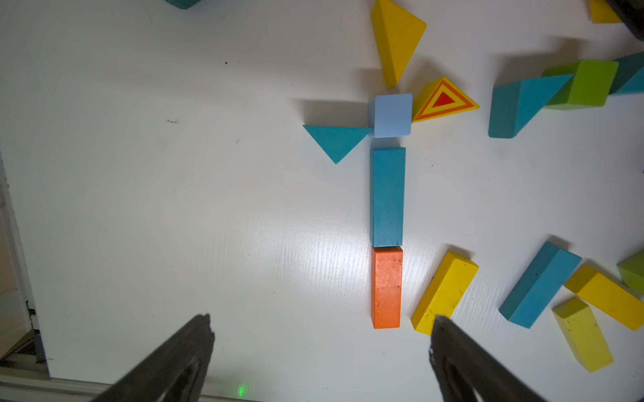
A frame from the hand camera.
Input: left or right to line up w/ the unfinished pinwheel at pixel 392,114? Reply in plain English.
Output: Relative to the gripper, the unfinished pinwheel at pixel 392,114 is on the right.
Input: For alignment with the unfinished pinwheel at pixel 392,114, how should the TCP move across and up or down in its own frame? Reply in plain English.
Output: To center the unfinished pinwheel at pixel 392,114 on the tool axis, the gripper moves 0.056 m right and 0.064 m up.
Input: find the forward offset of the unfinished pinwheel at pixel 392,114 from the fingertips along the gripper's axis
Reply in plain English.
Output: The forward offset of the unfinished pinwheel at pixel 392,114 from the gripper's fingertips along the gripper's axis is 0.126 m.
